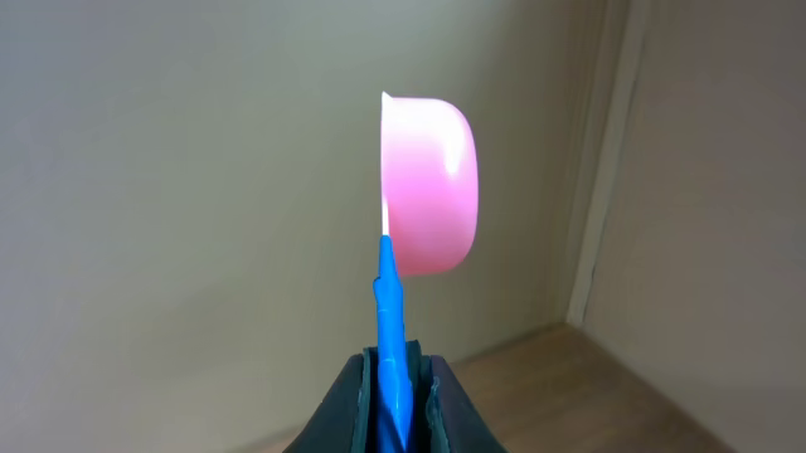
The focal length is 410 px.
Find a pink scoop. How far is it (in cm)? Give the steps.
Location: (430, 175)
Opposite edges: (382, 184), (476, 184)
Size in pixels = 476 - 382 = 94 px
Real size ≈ 3.1 cm
Distance = focal length · real size / size in pixels = 410 · 3.1 / 94 = 13.5 cm
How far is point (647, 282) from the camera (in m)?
0.573
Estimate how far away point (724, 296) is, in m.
0.483
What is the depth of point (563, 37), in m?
0.487
